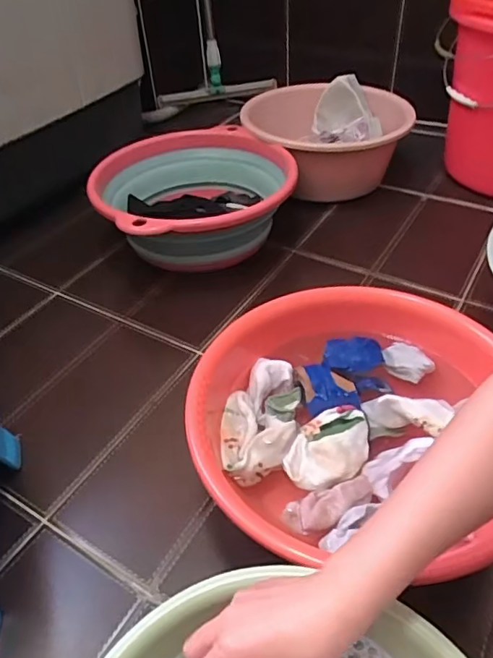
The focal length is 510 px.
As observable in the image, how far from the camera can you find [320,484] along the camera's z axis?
0.517 meters

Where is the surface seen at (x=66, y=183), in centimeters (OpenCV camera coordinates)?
(-36.4, -29.4, 103.7)

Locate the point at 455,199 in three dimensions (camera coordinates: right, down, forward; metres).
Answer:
(0.416, -0.258, 1.019)

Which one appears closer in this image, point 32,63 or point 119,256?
point 119,256

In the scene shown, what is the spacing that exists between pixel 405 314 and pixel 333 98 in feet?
2.321

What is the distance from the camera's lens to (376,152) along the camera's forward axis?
0.957m

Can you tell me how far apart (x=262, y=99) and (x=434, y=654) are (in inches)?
39.62

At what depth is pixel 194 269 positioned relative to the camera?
0.879 meters

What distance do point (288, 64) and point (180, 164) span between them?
62.9 centimetres

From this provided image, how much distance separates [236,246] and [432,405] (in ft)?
1.377

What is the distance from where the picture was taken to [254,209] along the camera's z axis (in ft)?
2.587

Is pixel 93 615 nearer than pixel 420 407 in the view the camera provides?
No

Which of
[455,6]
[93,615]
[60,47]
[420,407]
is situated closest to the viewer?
[420,407]

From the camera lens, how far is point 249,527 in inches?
17.20

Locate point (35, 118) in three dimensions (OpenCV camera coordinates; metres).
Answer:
(-0.512, -0.510, 1.247)

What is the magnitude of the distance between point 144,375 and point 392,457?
0.368 metres

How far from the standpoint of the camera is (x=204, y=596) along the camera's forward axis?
395mm

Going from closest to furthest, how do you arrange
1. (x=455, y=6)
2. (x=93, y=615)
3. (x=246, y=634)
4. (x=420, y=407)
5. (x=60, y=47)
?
(x=246, y=634)
(x=420, y=407)
(x=93, y=615)
(x=455, y=6)
(x=60, y=47)

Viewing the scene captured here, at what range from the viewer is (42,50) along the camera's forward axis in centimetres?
100.6

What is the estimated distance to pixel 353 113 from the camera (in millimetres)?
1205

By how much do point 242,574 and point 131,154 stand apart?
79.8 centimetres

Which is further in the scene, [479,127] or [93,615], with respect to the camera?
[479,127]

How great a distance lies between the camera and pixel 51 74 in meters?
1.094
